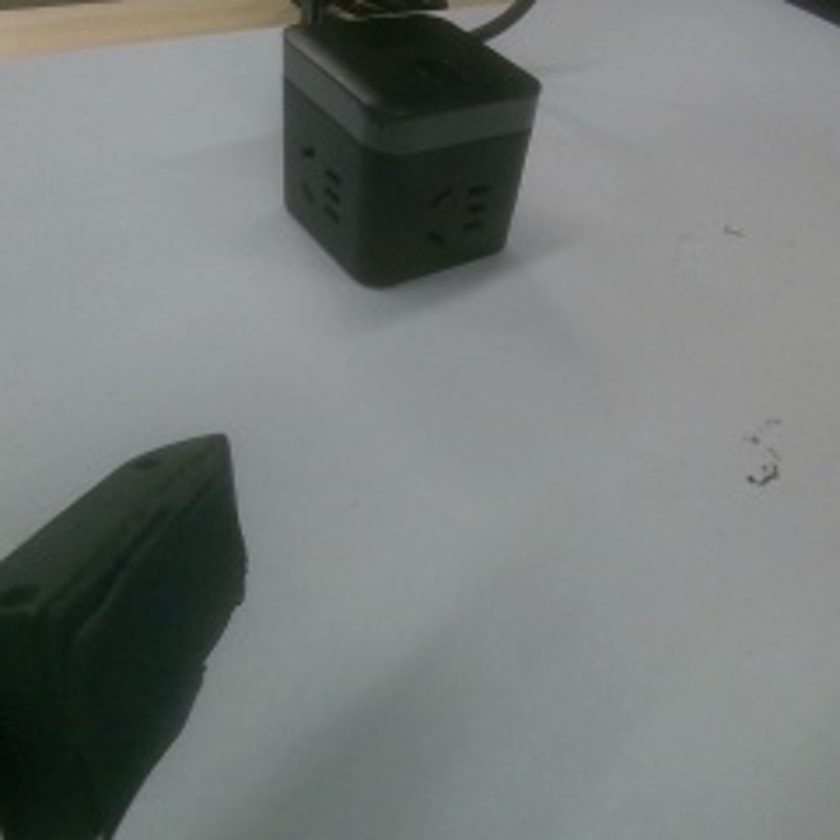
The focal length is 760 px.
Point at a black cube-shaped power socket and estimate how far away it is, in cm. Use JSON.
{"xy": [407, 148], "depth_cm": 20.3}
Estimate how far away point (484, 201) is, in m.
0.24
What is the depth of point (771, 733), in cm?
15.6
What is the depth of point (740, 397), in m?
0.23
